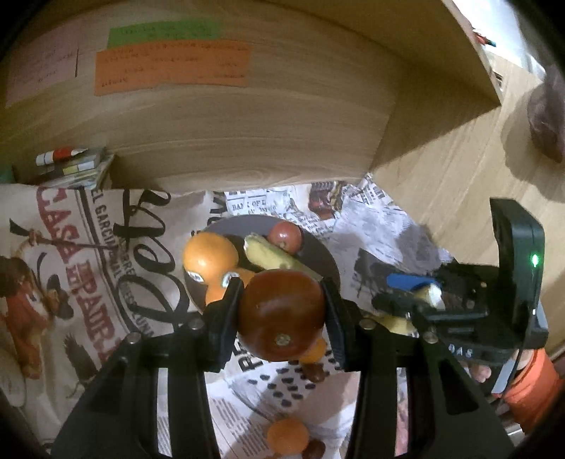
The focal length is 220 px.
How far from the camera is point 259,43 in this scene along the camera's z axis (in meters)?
0.204

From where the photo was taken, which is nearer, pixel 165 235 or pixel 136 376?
pixel 136 376

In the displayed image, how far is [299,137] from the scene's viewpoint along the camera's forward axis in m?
0.342

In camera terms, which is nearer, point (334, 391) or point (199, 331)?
point (199, 331)

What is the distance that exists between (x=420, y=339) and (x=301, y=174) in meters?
0.367

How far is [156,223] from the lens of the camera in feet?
0.811

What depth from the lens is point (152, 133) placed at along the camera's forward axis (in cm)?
23.0

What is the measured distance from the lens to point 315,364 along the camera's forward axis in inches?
7.51

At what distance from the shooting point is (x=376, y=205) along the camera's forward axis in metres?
0.458

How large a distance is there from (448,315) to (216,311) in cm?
15.9

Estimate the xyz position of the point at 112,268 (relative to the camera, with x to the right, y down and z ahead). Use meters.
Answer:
(-0.212, 0.051, 0.205)

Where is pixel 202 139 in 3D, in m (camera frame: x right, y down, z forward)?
(-0.113, -0.124, 0.273)

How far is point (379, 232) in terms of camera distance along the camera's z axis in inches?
15.91

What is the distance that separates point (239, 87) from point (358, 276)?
1.038ft

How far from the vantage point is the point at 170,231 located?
270mm

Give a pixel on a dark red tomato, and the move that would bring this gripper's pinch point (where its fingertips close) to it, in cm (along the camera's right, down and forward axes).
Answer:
(280, 314), offset (-0.1, 0.3, -4.1)

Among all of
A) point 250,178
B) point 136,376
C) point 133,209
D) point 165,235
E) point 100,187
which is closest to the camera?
point 136,376

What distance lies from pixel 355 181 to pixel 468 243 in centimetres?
28.6
